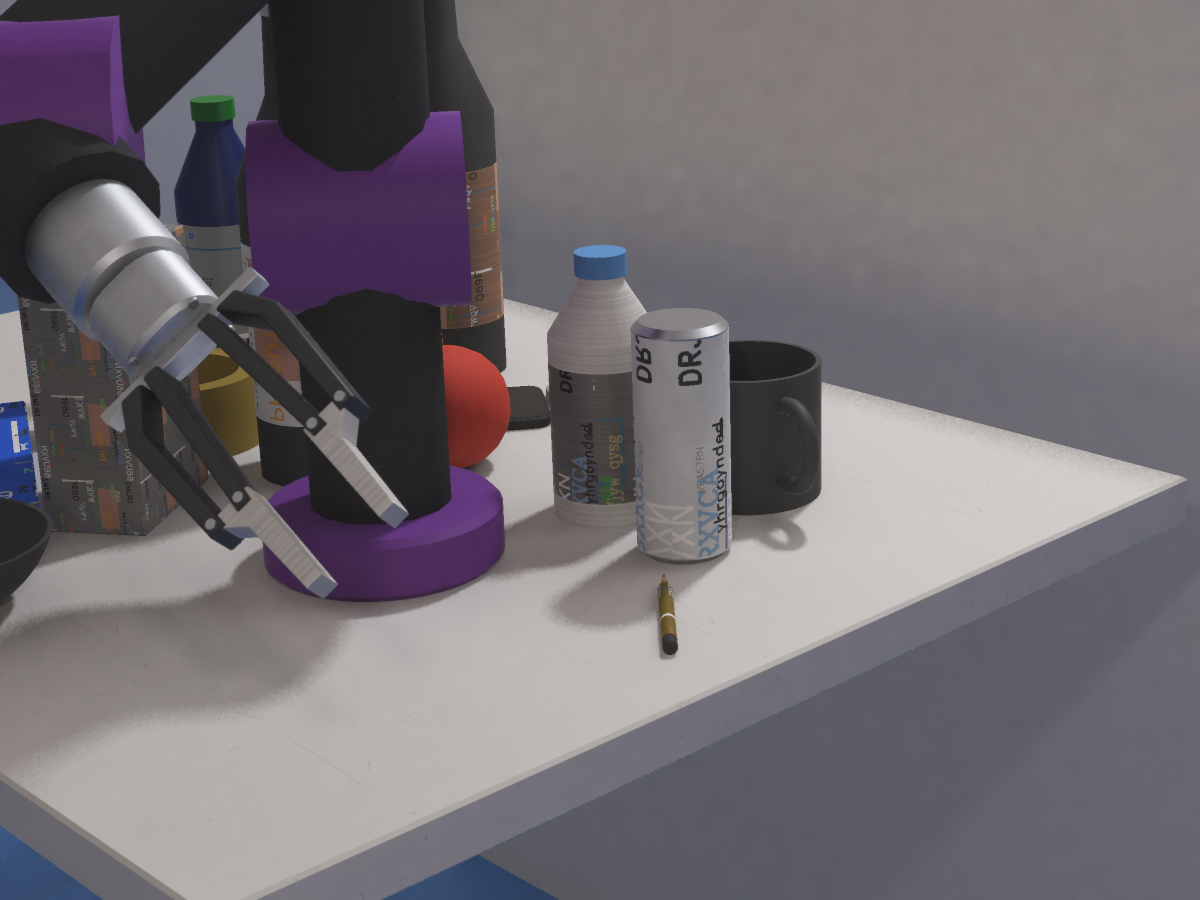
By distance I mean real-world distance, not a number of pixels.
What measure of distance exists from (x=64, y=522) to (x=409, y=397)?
25.3 cm

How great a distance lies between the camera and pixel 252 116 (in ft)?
15.832

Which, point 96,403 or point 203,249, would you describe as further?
point 203,249

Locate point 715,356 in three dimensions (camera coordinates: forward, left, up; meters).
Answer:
(1.135, -0.062, 0.050)

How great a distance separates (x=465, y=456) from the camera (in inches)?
51.38

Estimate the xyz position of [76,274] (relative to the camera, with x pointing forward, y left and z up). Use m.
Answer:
(0.870, 0.214, 0.072)

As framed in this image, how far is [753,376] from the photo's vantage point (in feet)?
4.262

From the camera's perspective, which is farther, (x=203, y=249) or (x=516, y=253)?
(x=516, y=253)

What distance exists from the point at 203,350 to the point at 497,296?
2.088 ft

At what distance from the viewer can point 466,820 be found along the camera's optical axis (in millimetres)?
926

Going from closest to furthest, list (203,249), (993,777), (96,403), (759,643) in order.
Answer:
1. (759,643)
2. (96,403)
3. (203,249)
4. (993,777)

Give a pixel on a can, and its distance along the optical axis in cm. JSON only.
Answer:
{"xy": [682, 435], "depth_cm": 114.2}

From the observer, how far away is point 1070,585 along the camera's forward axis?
5.045ft

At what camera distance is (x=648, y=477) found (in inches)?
45.63

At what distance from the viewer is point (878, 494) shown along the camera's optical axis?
4.150ft

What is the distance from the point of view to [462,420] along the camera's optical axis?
1290 millimetres

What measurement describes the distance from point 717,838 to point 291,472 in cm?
74.9

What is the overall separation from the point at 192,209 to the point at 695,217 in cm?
45.3
